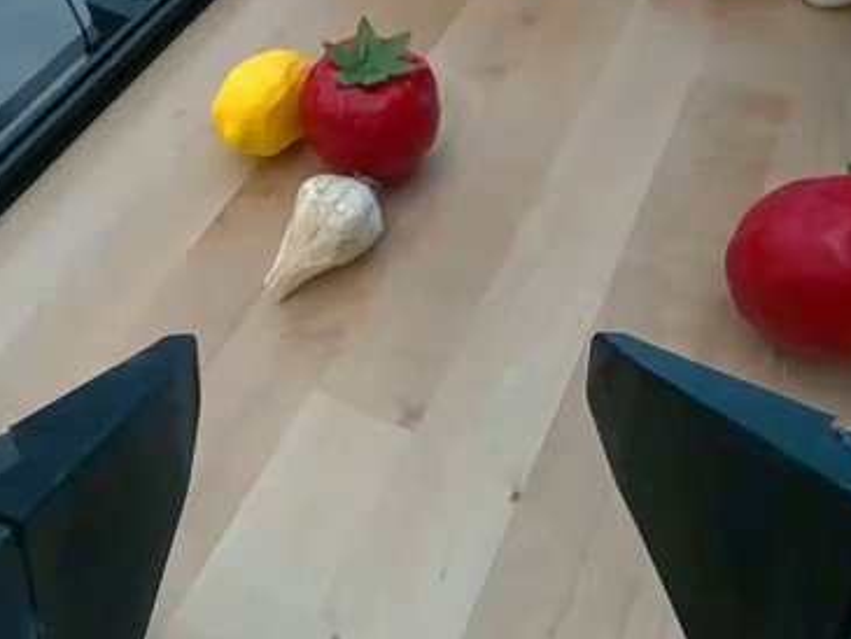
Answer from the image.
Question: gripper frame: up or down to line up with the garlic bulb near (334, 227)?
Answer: Move the gripper down.

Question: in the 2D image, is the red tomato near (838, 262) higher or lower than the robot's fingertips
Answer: In the 2D image, the red tomato near (838, 262) appears higher than the robot's fingertips.

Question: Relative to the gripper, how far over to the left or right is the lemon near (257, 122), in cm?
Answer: About 4.4 centimetres to the left.

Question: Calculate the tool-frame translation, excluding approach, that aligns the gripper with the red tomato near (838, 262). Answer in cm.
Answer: Shift 16.8 centimetres to the right and 3.8 centimetres down.

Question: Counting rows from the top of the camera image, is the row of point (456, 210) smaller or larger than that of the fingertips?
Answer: The row number is smaller for point (456, 210).

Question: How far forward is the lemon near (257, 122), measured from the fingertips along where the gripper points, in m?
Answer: 0.282 metres along the approach axis.

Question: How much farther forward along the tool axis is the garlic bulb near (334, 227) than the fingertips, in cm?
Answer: 22.0 centimetres in the pointing direction.

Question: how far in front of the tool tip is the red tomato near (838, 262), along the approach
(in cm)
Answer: The red tomato near (838, 262) is 14.7 centimetres ahead.

